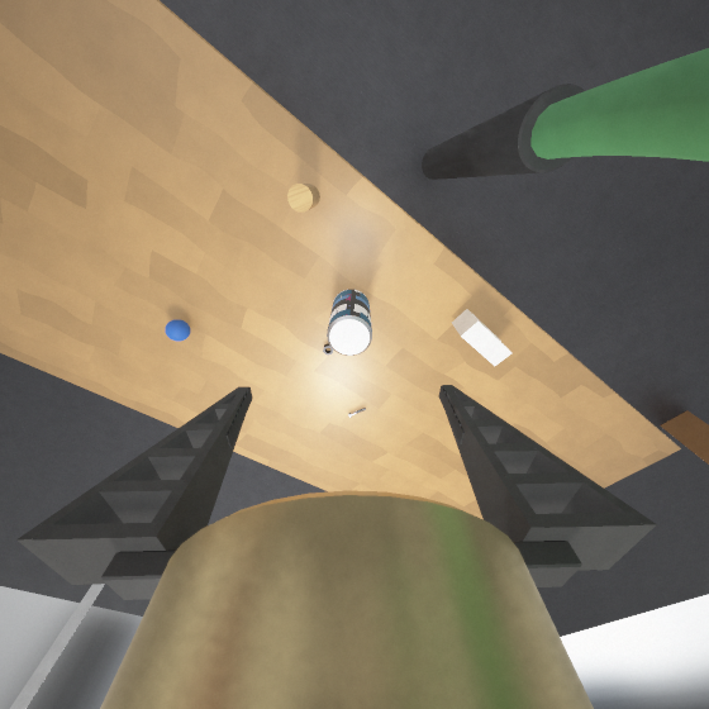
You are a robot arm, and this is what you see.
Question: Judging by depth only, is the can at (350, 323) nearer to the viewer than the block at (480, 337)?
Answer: yes

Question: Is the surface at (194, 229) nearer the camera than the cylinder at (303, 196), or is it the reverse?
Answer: the cylinder at (303, 196)

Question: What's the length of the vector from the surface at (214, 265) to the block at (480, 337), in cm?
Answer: approximately 46.5 cm

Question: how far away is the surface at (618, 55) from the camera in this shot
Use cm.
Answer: approximately 77.5 cm

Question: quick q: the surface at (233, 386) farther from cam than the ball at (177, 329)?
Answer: yes

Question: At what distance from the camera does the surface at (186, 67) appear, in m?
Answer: approximately 0.345 m

